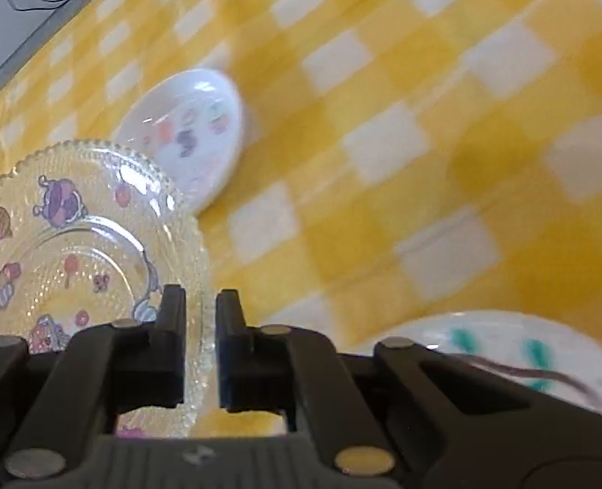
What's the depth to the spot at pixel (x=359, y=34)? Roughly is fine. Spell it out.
two hundred fifty-six millimetres
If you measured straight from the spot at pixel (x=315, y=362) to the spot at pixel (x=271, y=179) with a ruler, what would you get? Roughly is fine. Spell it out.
one hundred seventy millimetres
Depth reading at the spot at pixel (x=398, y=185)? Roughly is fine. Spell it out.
two hundred seventeen millimetres
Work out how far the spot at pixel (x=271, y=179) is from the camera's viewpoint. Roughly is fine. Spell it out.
two hundred fifty-two millimetres
